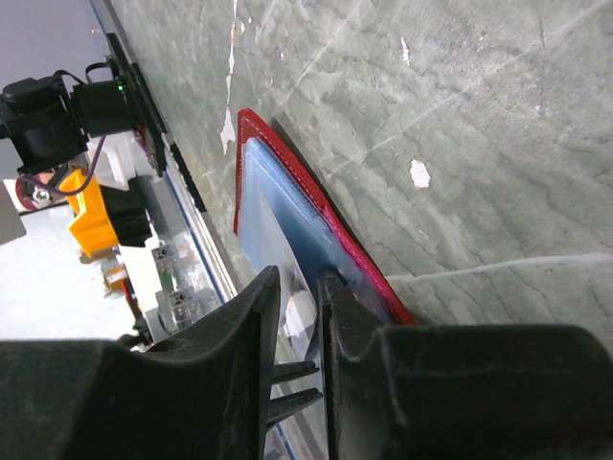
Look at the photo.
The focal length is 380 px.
<question>The spot at pixel x=82, y=126 is less than 68 cm from camera, true?
(A) Yes
(B) No</question>
<answer>A</answer>
<question>What's the z-distance of the spot at pixel x=520, y=224 from the camera?
(A) 7.8 cm
(B) 5.1 cm</question>
<answer>A</answer>
<question>Of the spot at pixel x=373, y=305 and the spot at pixel x=440, y=428, is the latter farther from the camera?
(A) No
(B) Yes</question>
<answer>A</answer>
<question>Depth order question: does the spot at pixel x=237, y=57 come after the spot at pixel x=256, y=428 going away from the camera?
(A) Yes
(B) No</question>
<answer>A</answer>
